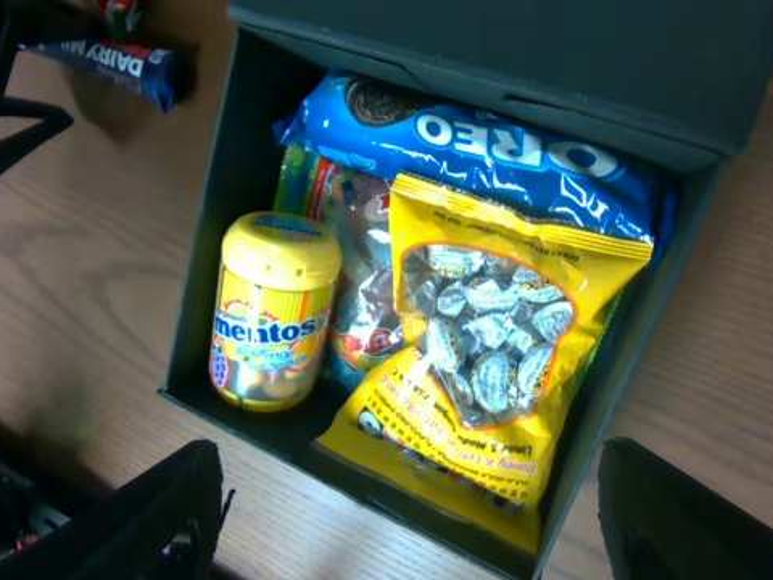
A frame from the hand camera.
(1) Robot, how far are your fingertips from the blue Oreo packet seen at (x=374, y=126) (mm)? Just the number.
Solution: 181
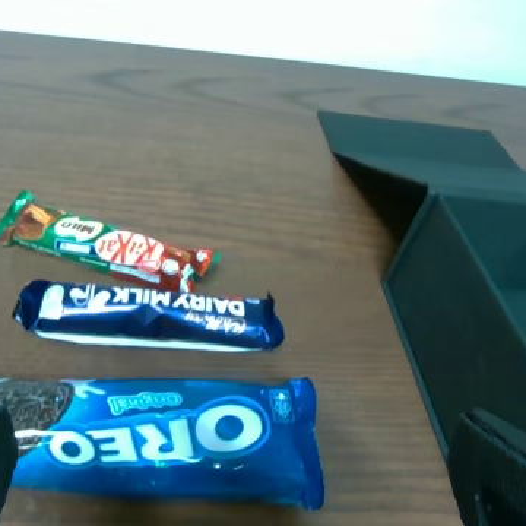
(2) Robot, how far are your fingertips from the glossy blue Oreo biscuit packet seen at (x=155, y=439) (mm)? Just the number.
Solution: 100
